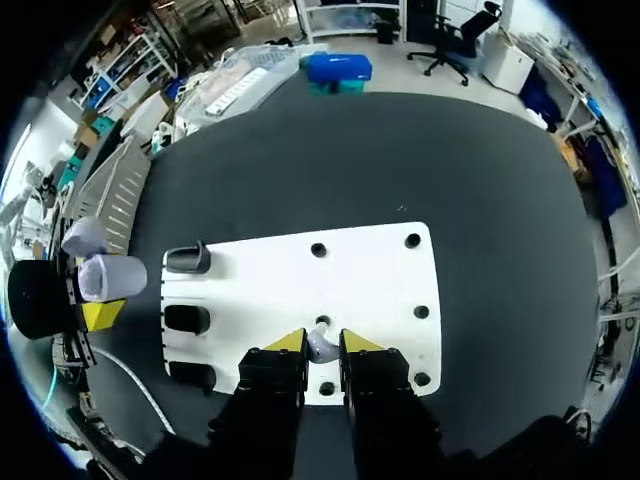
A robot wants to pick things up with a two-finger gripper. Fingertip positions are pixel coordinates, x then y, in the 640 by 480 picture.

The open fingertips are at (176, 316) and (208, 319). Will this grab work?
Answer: No

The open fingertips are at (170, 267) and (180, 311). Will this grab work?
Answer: No

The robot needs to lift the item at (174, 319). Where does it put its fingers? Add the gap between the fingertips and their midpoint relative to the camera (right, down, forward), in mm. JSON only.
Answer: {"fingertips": [[191, 340], [192, 295]], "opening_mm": 49, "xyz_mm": [-137, 69, 179]}

